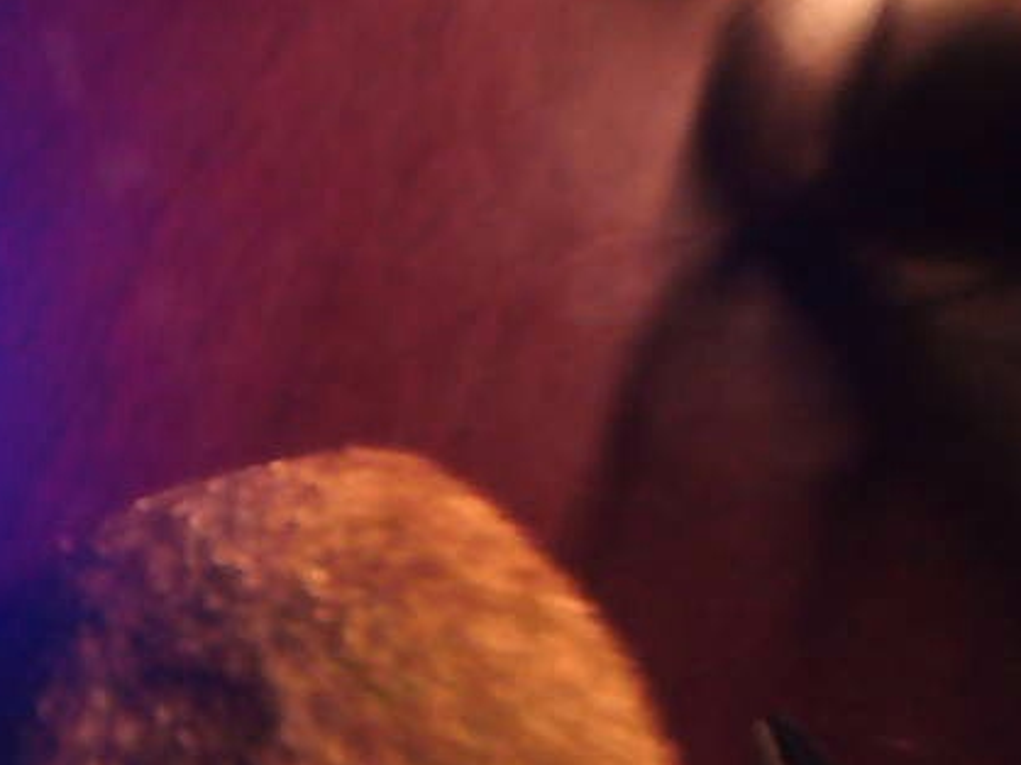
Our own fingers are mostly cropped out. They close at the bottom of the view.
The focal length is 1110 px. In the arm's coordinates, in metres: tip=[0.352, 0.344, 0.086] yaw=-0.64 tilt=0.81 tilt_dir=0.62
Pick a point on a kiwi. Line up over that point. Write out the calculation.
Kiwi: at (345, 685)
Going straight down, the gripper lands at: (327, 734)
Offset right in the picture ≈ 0.001 m
Offset up in the picture ≈ 0.003 m
Picture right, in the arm's axes = (cos(yaw), sin(yaw)) = (cos(-0.64), sin(-0.64)) = (0.802, -0.597)
Picture up, in the arm's axes = (-sin(yaw), cos(yaw)) = (0.597, 0.802)
Move = offset right · picture right + offset up · picture up = 0.001 · (0.802, -0.597) + 0.003 · (0.597, 0.802) = (0.003, 0.002) m
Target = tip + move = (0.352, 0.344) + (0.003, 0.002) = (0.355, 0.346) m
Distance to move = √(0.003² + 0.002²) = 0.004 m
Lined up before the move (within 0.02 m)? 0.004 < 0.02, so yes
